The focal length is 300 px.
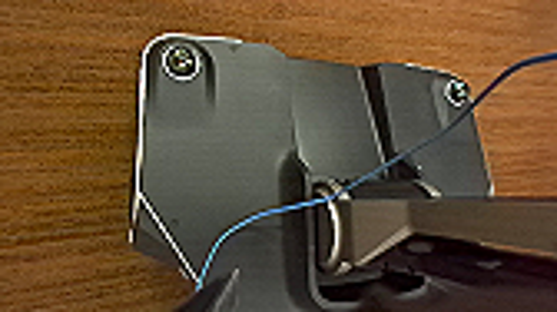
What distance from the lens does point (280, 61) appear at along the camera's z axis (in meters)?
0.51

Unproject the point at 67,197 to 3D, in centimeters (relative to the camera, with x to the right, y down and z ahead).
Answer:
(-43.8, 8.6, 62.6)

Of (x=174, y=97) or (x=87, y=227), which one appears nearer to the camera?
(x=174, y=97)

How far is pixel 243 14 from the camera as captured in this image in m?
0.71

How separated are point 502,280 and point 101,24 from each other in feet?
2.69

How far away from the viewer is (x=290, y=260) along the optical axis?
413 millimetres

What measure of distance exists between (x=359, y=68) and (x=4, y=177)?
0.74 metres

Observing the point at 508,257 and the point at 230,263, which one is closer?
the point at 508,257

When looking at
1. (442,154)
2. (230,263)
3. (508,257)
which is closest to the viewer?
(508,257)

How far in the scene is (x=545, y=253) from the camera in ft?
0.64

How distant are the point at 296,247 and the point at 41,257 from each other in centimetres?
53.5

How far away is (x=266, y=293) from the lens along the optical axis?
1.306ft

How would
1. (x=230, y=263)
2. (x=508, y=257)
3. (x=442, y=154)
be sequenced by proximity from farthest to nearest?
(x=442, y=154), (x=230, y=263), (x=508, y=257)

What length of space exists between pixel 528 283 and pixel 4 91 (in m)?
0.85

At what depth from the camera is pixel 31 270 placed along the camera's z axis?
59.2cm

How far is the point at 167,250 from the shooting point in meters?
0.39

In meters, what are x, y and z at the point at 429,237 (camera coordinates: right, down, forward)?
(0.153, 0.083, 0.306)

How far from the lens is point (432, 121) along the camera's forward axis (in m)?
0.60

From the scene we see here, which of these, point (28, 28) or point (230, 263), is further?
point (28, 28)

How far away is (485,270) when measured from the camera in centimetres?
23.8

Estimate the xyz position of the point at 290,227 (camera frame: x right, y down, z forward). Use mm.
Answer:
(16, 100, 421)

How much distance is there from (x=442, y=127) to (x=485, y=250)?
0.41m

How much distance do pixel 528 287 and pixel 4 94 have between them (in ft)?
2.79
